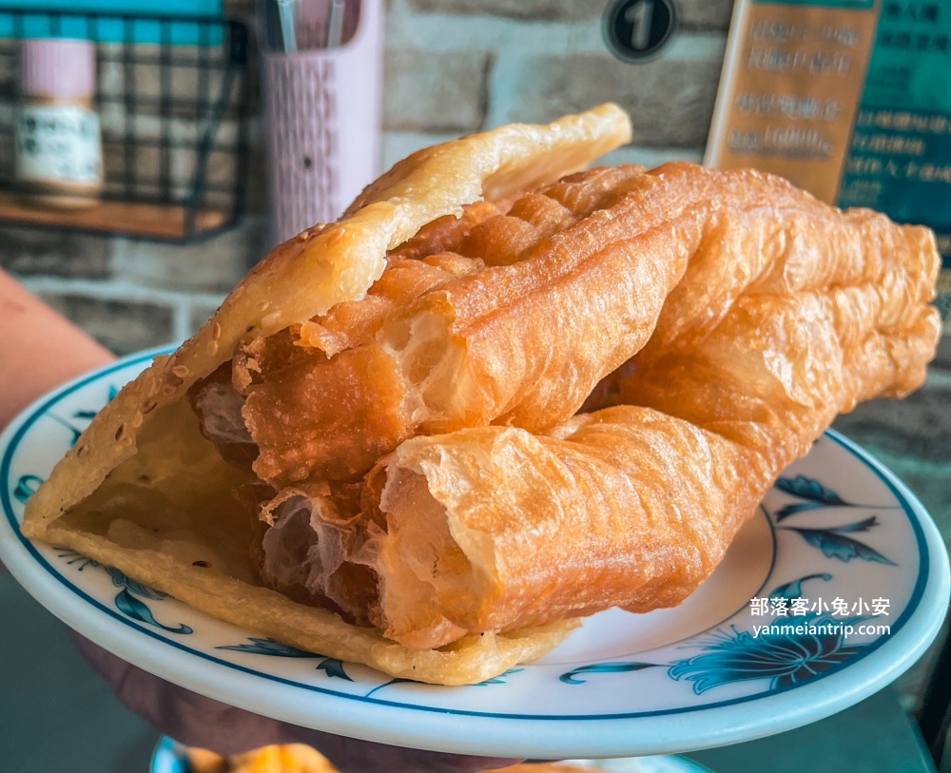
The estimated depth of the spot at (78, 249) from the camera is 59 centimeters.
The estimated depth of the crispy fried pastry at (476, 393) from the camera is 23 centimeters.
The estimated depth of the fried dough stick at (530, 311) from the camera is 24 centimeters.
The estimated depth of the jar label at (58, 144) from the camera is 53 centimeters.
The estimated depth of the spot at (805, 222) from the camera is 31 centimeters.
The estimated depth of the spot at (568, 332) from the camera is 25 centimeters.
